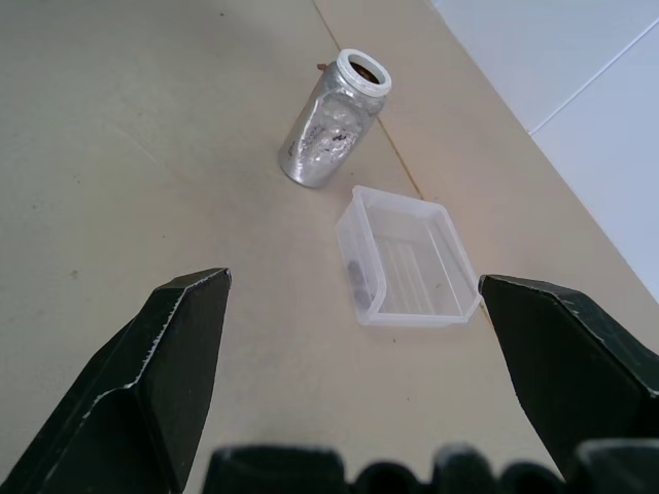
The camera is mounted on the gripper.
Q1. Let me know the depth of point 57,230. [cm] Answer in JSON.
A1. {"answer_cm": 22.4}

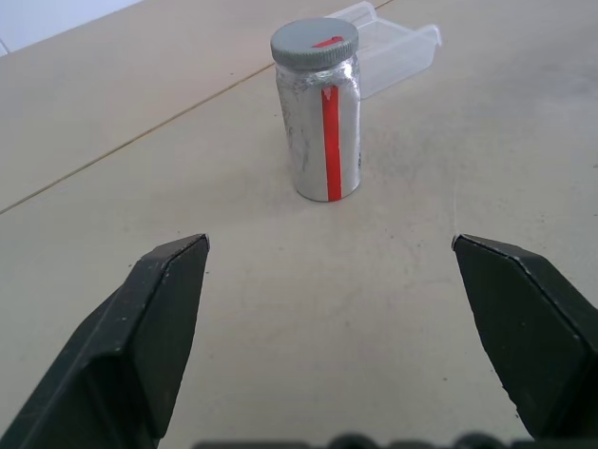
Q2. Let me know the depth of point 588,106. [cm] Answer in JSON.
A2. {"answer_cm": 29.3}

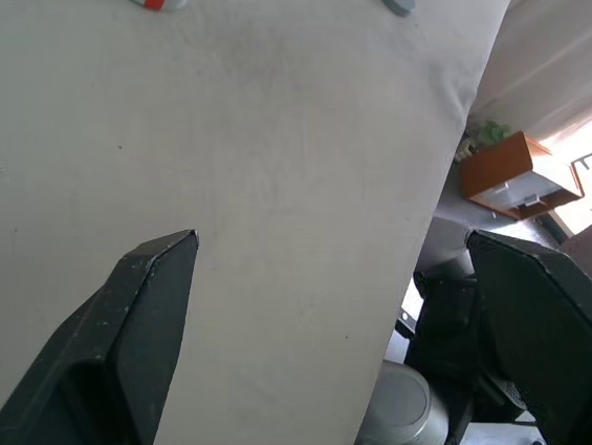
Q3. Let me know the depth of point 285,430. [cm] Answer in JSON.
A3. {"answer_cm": 18.3}

